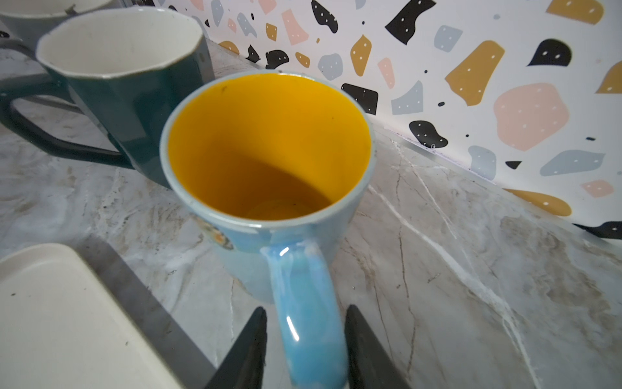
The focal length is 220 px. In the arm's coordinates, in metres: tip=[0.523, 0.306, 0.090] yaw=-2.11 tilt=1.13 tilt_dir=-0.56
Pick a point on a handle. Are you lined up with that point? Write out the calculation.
Handle: pixel (306, 303)
Going straight down, the gripper lands at: (303, 317)
Offset right in the picture ≈ -0.001 m
Offset up in the picture ≈ -0.003 m
Picture right, in the arm's axes = (cos(yaw), sin(yaw)) = (cos(-2.11), sin(-2.11)) = (-0.513, -0.858)
Picture up, in the arm's axes = (-sin(yaw), cos(yaw)) = (0.858, -0.513)
Move = offset right * picture right + offset up * picture up = -0.001 * (-0.513, -0.858) + (-0.003) * (0.858, -0.513) = (-0.002, 0.002) m
Goal = tip + move = (0.523, 0.306) + (-0.002, 0.002) = (0.521, 0.308) m
Length of the move = sqrt((-0.002)^2 + 0.002^2) = 0.003 m
Lined up (within 0.02 m)? 0.003 < 0.02, so yes
